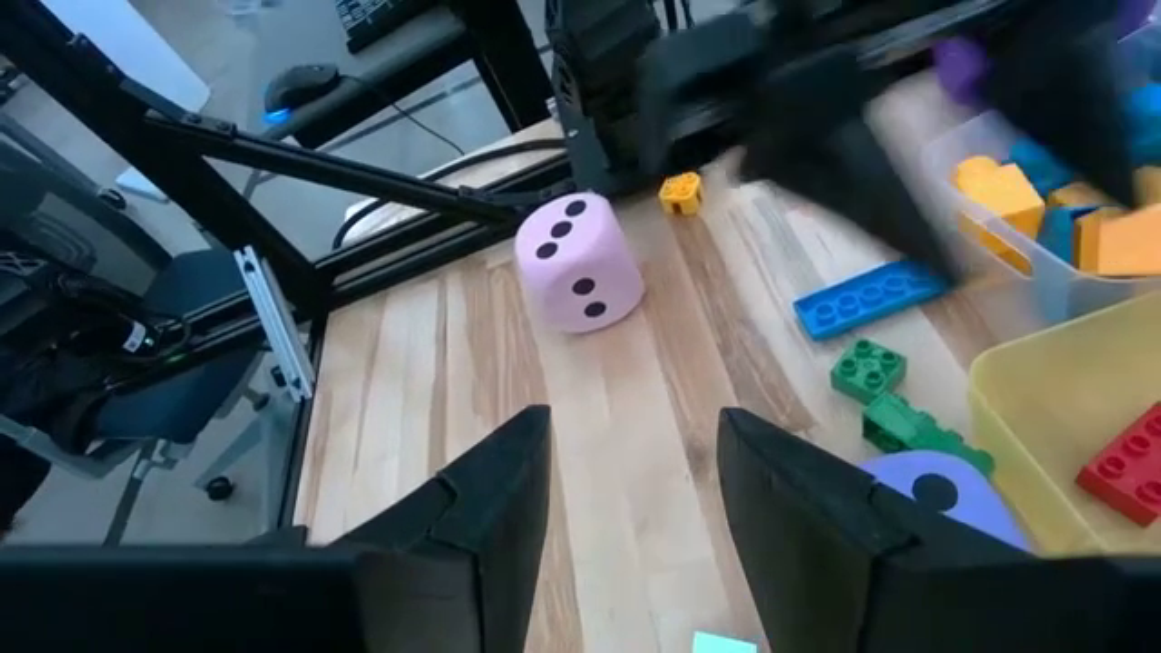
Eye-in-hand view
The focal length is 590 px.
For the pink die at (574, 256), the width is 8.1 cm.
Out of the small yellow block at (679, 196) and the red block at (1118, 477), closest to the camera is the red block.
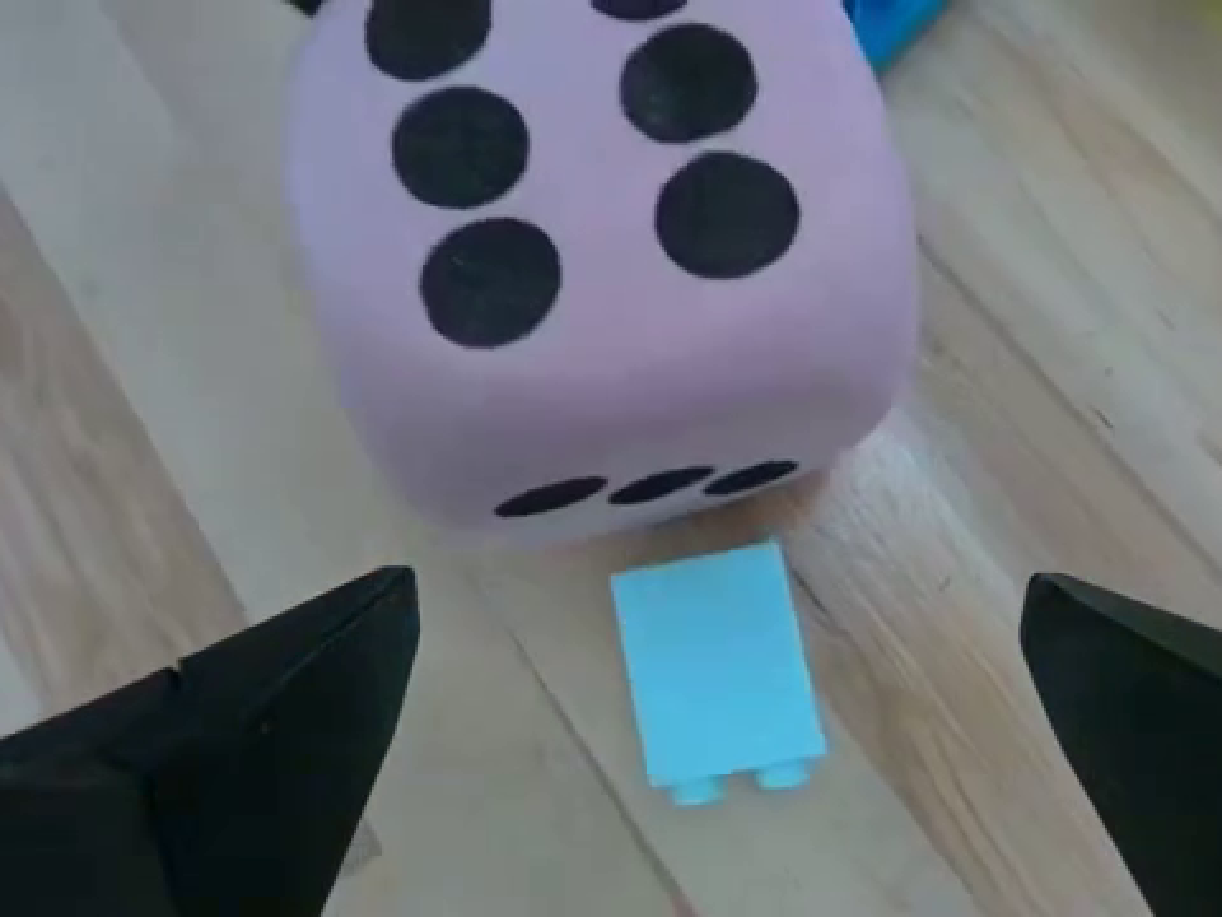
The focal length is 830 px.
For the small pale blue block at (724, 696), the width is 3.1 cm.
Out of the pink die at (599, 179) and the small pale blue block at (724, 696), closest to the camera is the pink die.
